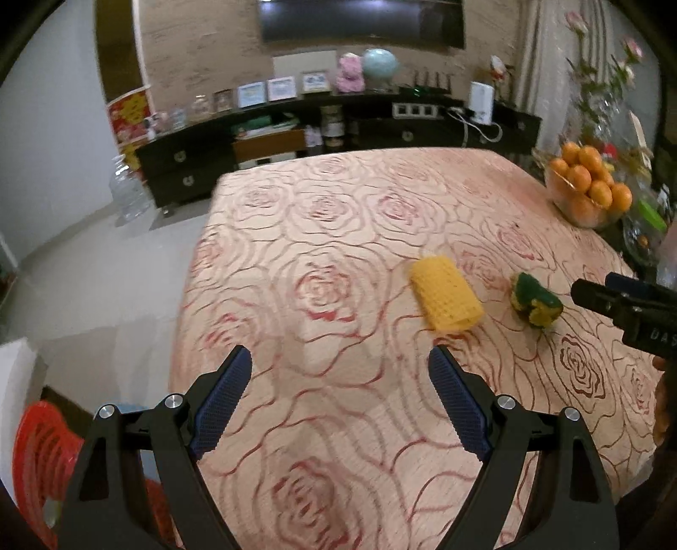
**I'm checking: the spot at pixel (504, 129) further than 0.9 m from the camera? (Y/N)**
Y

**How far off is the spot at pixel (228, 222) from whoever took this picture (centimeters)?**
33.9 cm

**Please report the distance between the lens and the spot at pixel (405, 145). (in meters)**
1.131 m

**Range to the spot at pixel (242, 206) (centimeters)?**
36.7 cm

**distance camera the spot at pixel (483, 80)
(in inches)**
49.0 in

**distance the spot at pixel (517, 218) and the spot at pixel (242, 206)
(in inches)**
16.5 in

